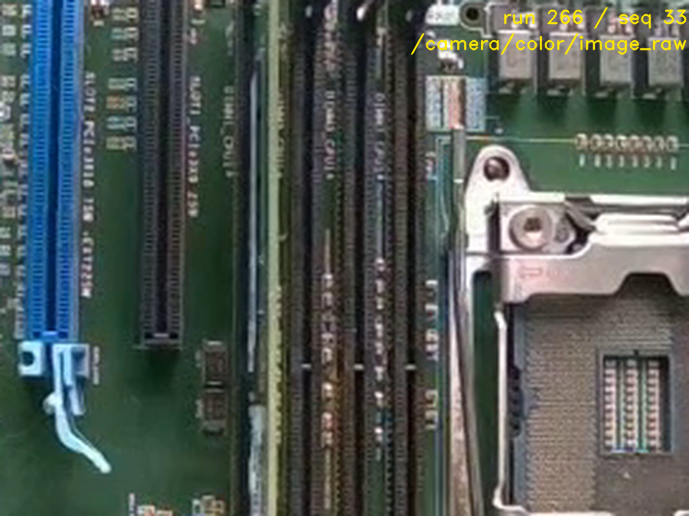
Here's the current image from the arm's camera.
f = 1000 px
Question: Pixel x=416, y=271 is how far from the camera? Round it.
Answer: Approximately 0.20 m.

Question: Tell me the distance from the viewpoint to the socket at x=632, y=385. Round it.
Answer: Approximately 0.21 m.

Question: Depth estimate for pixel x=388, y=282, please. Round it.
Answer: Approximately 0.20 m.

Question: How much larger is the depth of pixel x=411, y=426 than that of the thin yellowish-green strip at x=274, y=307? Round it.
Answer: Approximately 0.03 m.

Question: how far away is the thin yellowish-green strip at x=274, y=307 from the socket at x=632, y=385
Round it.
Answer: Approximately 0.08 m.

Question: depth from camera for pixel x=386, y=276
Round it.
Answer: Approximately 0.20 m.

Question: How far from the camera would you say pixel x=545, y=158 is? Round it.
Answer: Approximately 0.22 m.

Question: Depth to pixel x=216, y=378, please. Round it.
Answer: Approximately 0.20 m.

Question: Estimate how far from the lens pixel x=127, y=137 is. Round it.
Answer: Approximately 0.20 m.

